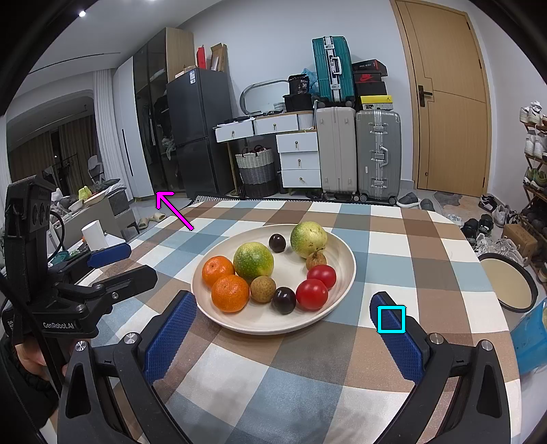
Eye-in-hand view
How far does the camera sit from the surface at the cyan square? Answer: 3.2 inches
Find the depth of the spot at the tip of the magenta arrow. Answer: 103.6 inches
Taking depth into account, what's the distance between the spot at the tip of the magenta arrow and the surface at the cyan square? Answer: 127.3 inches
